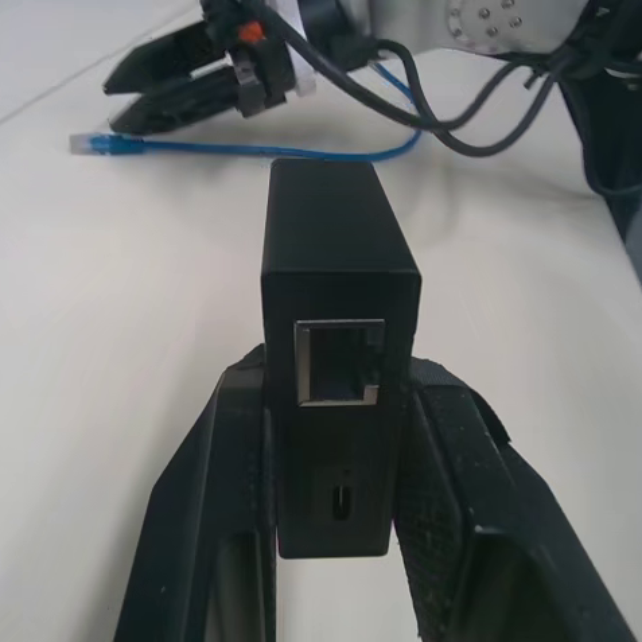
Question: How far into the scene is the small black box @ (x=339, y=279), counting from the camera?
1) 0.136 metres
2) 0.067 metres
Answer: 2

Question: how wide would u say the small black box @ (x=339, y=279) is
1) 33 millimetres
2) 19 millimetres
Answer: 2

